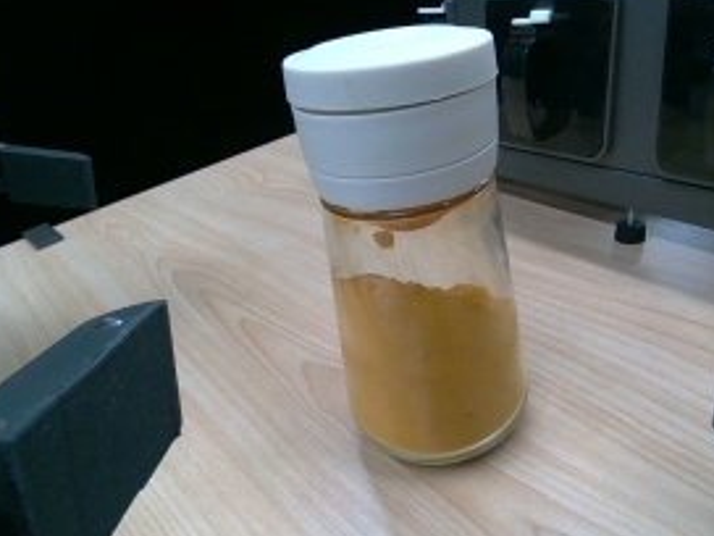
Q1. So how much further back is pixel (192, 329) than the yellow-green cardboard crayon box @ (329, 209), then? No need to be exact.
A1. I can't answer that: there isn't a yellow-green cardboard crayon box in the photo.

Q2. Distance of the jar @ (413, 237) from the lens? No need to be exact.
A2. about 6 inches

